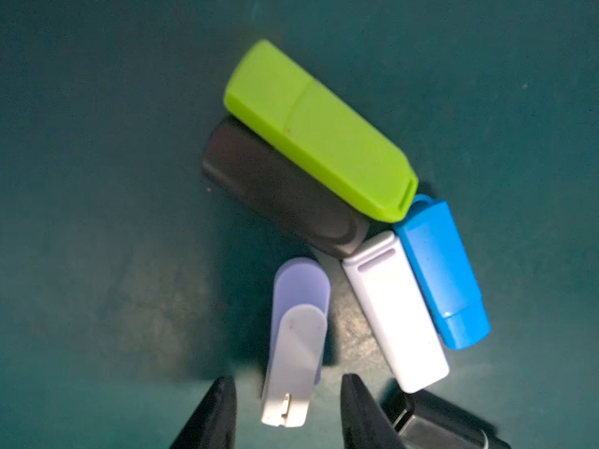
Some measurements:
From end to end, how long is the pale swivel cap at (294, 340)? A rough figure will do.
approximately 55 millimeters

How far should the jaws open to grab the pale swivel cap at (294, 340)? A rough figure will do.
approximately 17 millimeters

